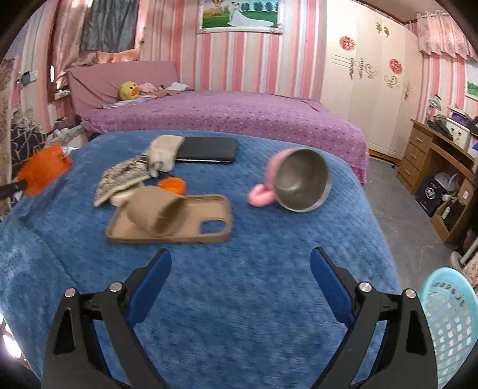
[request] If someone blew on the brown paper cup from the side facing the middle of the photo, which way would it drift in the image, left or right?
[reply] left
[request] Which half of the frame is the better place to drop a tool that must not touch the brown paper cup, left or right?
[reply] right
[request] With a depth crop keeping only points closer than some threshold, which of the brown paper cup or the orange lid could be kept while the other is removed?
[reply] the brown paper cup
